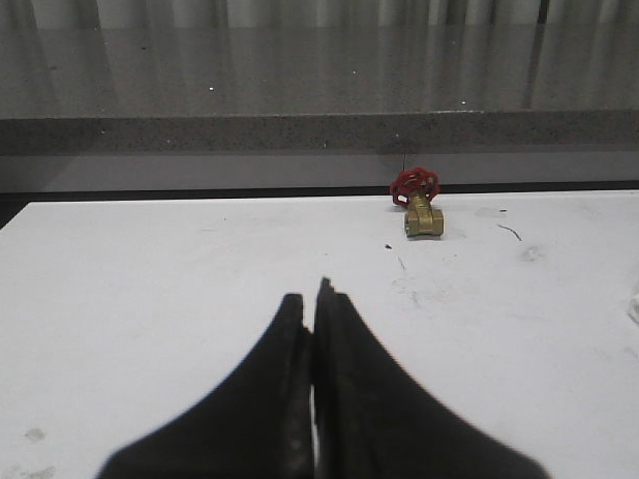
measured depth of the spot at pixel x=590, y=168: 22.5 inches
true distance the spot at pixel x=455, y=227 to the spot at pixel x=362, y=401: 17.9 inches
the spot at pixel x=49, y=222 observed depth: 20.7 inches
